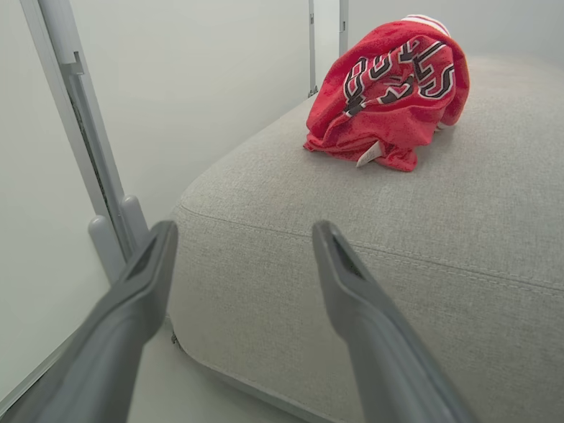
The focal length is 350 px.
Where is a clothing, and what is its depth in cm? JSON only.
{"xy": [396, 85], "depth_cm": 35.9}
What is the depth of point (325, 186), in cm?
36.9
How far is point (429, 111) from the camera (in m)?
0.344
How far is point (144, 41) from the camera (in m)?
0.662
